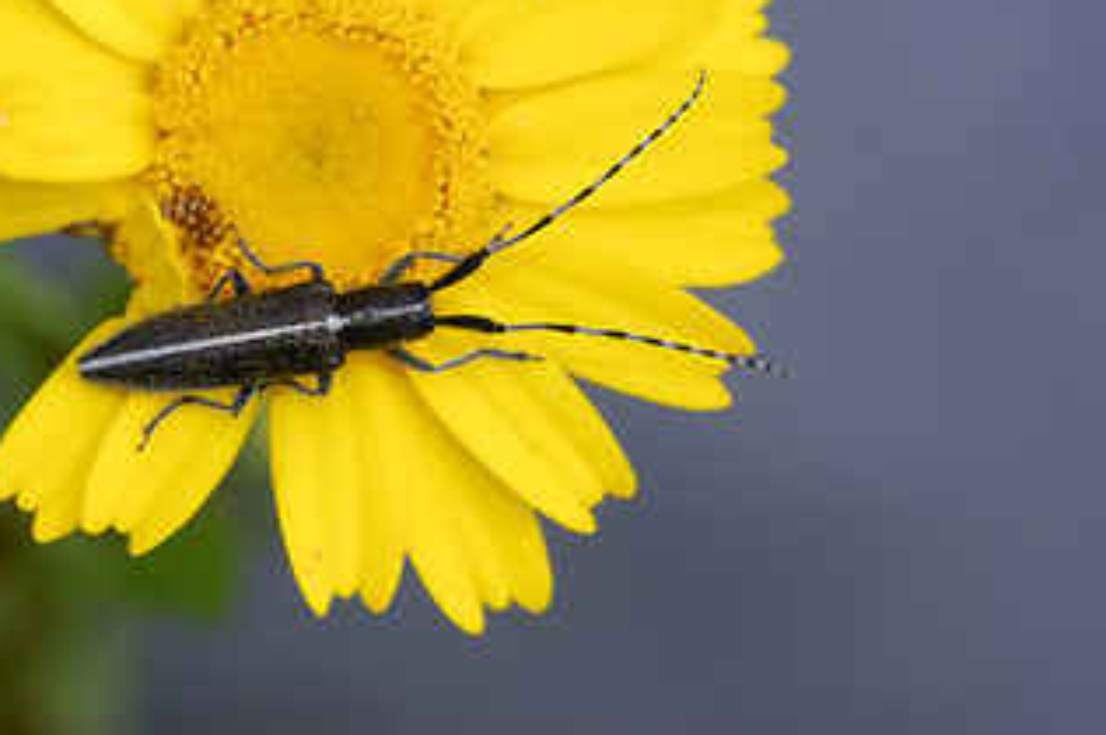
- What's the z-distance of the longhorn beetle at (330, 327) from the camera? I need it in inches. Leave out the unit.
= 3.0
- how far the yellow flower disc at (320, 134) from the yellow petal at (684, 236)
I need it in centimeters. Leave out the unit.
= 1.3
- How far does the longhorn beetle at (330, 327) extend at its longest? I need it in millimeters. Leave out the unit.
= 23
